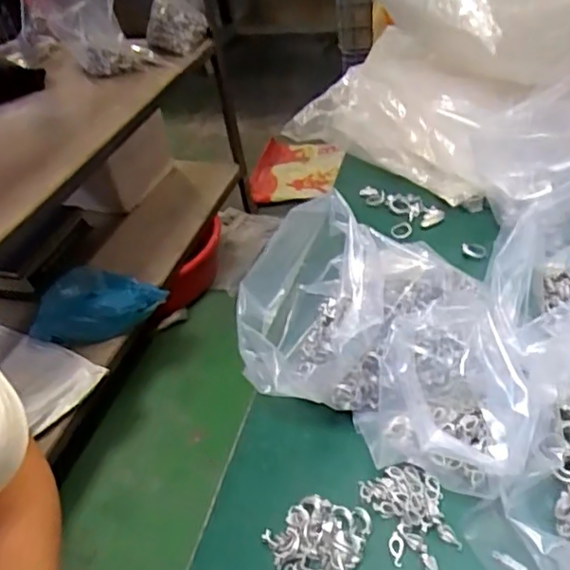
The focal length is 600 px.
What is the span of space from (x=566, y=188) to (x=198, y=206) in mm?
1404

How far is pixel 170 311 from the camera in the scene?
162.1 cm

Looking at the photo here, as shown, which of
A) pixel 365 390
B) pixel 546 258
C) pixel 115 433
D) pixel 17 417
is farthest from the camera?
pixel 115 433

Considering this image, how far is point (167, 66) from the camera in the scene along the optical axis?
149.7cm

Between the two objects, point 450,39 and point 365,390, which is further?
point 450,39

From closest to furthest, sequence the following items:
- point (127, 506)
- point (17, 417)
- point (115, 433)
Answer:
point (17, 417)
point (127, 506)
point (115, 433)

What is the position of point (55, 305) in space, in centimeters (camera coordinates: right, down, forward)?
(-50.3, 4.5, 131.1)

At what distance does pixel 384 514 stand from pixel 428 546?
32 mm

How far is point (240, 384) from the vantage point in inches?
57.30

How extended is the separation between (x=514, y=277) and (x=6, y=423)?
1.172ft

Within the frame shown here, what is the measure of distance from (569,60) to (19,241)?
1.403 meters

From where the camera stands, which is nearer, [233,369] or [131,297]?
[131,297]

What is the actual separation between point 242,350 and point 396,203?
28.5 cm

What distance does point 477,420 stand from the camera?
40.9 centimetres

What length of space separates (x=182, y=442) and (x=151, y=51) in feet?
3.298

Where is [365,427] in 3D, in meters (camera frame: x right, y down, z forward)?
(0.058, 0.102, 0.430)

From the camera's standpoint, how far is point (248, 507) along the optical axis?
0.402 metres

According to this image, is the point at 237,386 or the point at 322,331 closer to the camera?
the point at 322,331

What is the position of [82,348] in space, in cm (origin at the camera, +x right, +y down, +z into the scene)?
(-43.5, 13.7, 128.7)

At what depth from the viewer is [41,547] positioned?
1.044 feet

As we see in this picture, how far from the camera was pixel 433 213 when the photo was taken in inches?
24.38

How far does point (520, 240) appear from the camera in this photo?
44.2cm

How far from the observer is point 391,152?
679 mm
